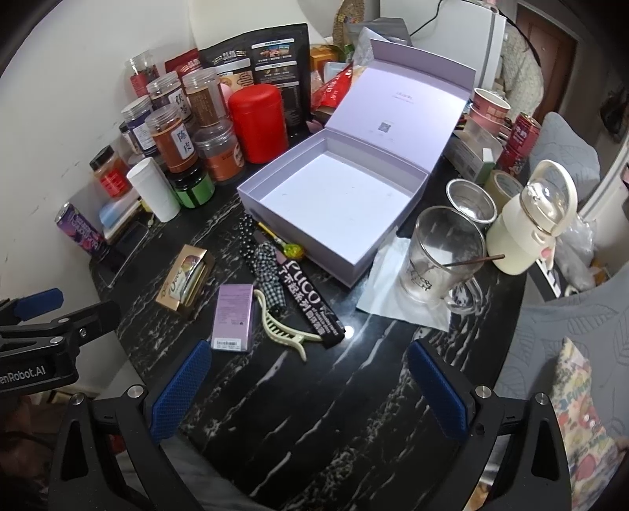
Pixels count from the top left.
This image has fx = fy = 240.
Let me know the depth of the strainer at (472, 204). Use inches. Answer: 14.0 in.
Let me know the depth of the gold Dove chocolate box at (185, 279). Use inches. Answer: 12.0 in.
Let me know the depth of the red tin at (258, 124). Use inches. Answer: 15.0 in.
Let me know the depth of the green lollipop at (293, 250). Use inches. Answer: 12.9 in.
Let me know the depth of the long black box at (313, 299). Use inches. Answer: 11.4 in.
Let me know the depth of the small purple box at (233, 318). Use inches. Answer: 11.7 in.
